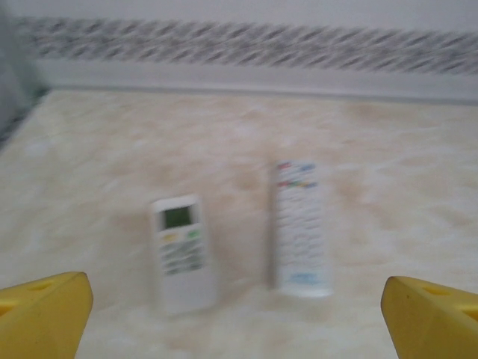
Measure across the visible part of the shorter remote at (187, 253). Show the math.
Physical size ≈ 5.7 cm
Edges: (154, 258), (210, 250)
Size in pixels = √((210 - 154)² + (258 - 250)²) = 57 px
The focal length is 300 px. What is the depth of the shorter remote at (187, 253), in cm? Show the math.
Depth = focal length × physical size / size in pixels = 300 × 5.7 / 57 = 30.0 cm
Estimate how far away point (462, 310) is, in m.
0.070
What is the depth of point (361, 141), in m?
0.447
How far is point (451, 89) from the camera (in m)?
0.545
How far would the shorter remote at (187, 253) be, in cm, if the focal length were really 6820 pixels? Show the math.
Depth = focal length × physical size / size in pixels = 6820 × 5.7 / 57 = 682.0 cm
